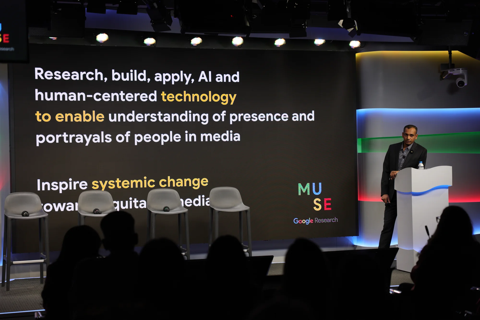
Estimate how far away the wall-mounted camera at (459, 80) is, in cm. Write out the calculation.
Edges: (440, 77), (467, 77)
True span ≈ 36.8 cm
Span in pixels = 467 − 440 = 27 px
Focal length ≈ 890 px
Depth = focal length × true span ÷ span in pixels = 890 × 36.8 ÷ 27 = 1213.0 cm
